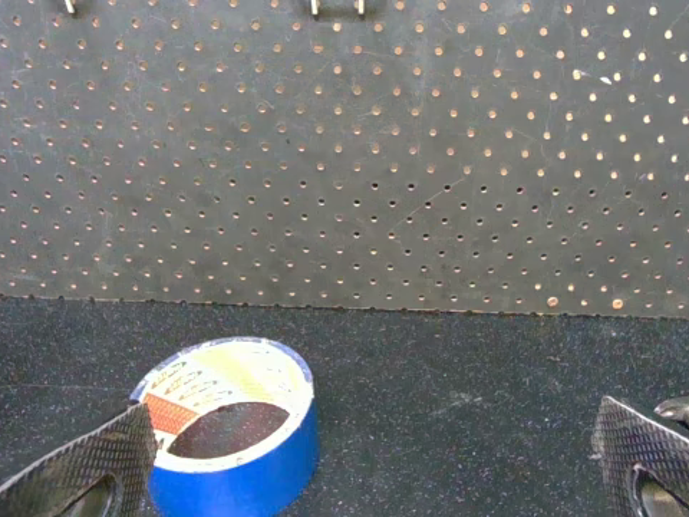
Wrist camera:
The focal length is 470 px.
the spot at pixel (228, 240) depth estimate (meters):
0.367
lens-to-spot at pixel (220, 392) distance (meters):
0.293
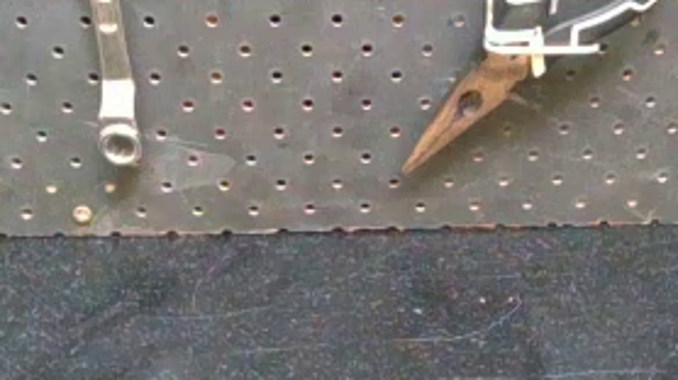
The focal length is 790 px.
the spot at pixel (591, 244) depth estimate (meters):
0.371
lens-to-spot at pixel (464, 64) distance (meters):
0.342
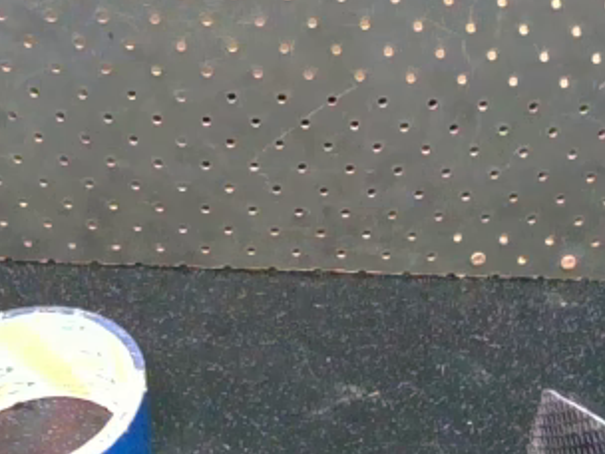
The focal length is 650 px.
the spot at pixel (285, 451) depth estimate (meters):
0.278
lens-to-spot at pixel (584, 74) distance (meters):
0.339
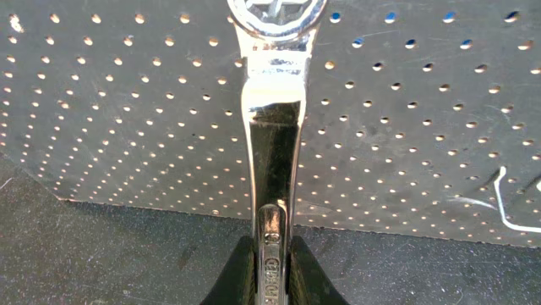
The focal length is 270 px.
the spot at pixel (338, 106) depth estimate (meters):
0.174
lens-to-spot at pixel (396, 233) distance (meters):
0.285
